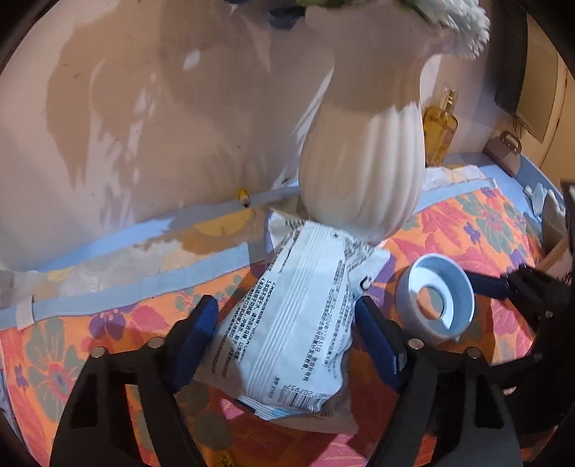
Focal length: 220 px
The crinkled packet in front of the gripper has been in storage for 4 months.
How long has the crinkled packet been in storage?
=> The crinkled packet has been in storage for 4 months.
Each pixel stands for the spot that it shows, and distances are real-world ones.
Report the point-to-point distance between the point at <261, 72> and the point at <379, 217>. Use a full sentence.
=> The distance of the point at <261, 72> from the point at <379, 217> is about 15.1 cm.
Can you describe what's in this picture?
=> A black gripper reaches toward a crinkled, shiny packet on a colourful patterned surface, with a pale vase, a white roll and a small amber bottle nearby.
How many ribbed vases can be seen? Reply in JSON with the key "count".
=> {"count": 1}
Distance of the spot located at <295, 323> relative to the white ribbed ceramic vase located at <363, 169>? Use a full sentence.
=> The direct distance between the white ribbed ceramic vase located at <363, 169> and the spot located at <295, 323> works out to 8.5 cm.
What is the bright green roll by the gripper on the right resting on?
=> The roll is white, not green; it's by the patterned surface.
